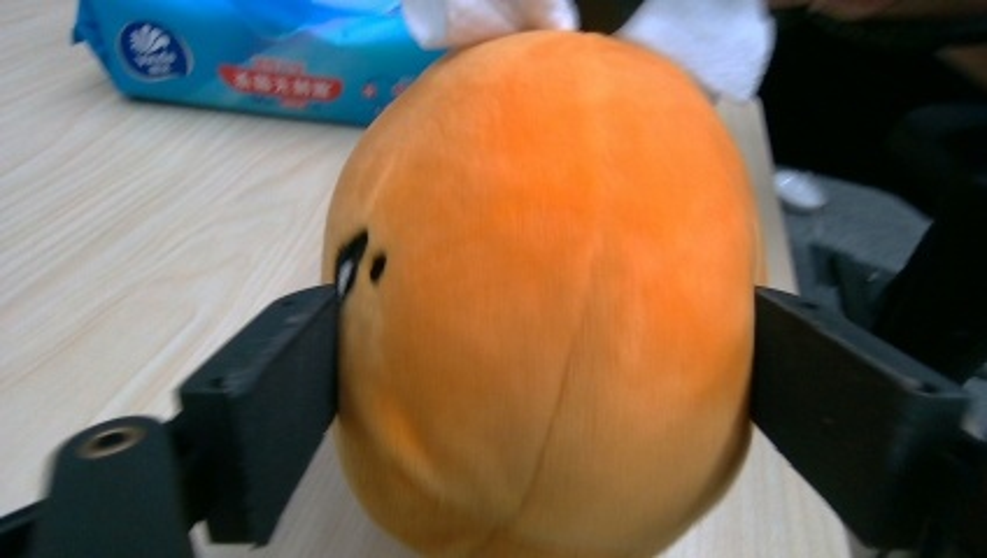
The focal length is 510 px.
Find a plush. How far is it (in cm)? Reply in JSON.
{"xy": [543, 252], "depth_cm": 7.1}
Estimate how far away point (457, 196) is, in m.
0.076
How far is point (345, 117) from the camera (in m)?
0.272
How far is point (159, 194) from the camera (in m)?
0.224
